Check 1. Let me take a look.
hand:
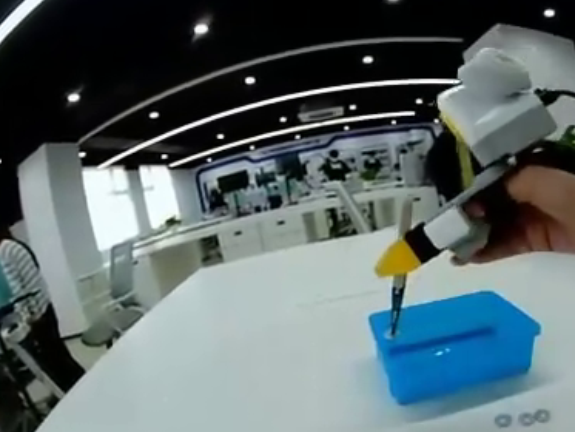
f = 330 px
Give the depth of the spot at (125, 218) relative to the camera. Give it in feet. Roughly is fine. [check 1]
18ft
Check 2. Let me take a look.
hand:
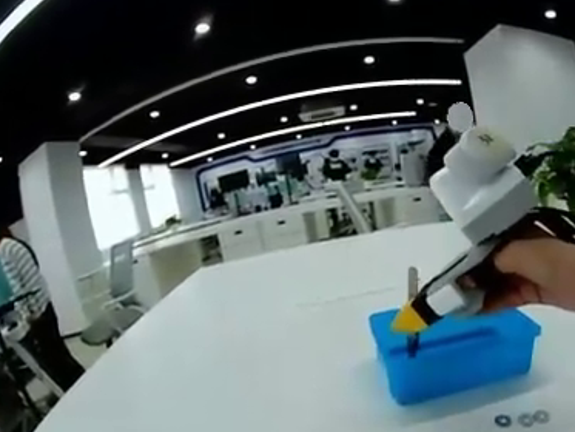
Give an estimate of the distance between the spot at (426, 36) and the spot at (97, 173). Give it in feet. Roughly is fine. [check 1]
17ft
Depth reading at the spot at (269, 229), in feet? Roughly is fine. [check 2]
9ft
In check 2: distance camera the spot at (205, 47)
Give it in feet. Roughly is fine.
11ft
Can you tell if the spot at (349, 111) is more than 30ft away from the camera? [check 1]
no
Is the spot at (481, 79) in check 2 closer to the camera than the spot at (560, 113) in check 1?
no
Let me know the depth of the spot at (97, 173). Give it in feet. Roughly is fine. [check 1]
16ft
